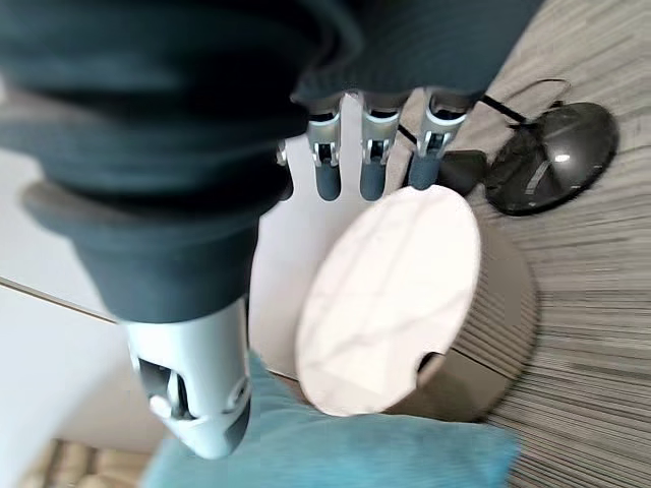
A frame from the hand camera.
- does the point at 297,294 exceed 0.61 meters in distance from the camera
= Yes.
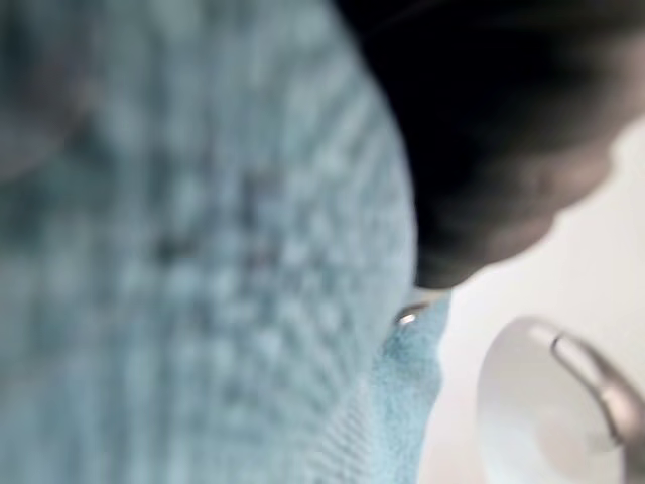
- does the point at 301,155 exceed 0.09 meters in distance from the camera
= No.
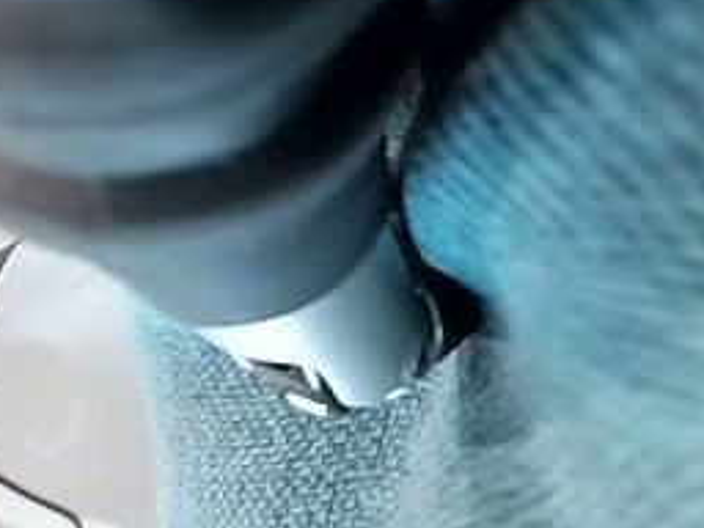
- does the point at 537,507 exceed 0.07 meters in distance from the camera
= Yes.
